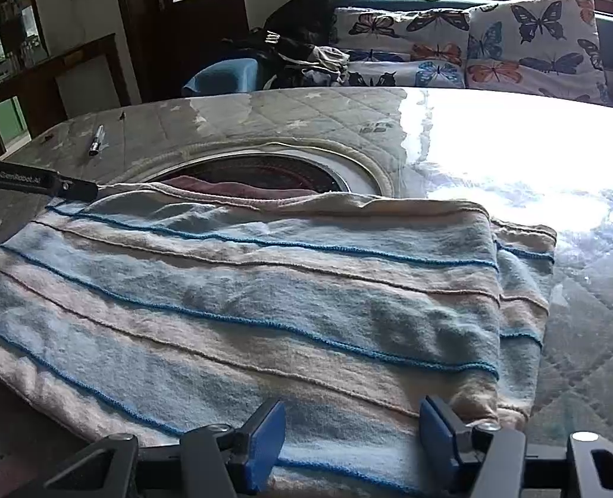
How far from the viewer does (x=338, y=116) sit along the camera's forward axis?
0.467 metres

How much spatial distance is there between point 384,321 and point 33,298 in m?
0.235

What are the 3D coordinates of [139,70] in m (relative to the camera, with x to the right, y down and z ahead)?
(-1.089, -1.169, 2.558)

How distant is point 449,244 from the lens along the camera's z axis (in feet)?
0.719

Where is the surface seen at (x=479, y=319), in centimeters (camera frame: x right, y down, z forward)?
(7.4, 2.9, 17.6)

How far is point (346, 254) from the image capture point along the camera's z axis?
23.3 cm

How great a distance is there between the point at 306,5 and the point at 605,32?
1.300 m

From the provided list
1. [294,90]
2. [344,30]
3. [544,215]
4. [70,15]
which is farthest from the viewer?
[70,15]

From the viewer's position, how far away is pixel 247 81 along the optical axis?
58.75 inches

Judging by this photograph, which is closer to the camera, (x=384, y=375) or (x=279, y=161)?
(x=384, y=375)

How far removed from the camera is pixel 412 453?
13.8 cm

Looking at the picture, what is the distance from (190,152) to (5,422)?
0.330m

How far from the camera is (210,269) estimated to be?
0.824 ft

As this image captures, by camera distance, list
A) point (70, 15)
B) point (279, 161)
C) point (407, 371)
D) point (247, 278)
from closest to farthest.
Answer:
point (407, 371), point (247, 278), point (279, 161), point (70, 15)

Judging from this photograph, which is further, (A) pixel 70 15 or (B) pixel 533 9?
(A) pixel 70 15

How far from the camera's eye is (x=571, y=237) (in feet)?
0.791

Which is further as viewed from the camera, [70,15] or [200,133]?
[70,15]

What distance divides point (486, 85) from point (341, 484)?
5.636 feet

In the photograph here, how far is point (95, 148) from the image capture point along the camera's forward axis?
0.525m

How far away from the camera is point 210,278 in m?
0.243

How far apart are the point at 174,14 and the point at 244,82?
148.9 centimetres

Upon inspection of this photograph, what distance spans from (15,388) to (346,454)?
18.3 centimetres

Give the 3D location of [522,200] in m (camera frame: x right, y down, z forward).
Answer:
(0.149, -0.037, 0.283)
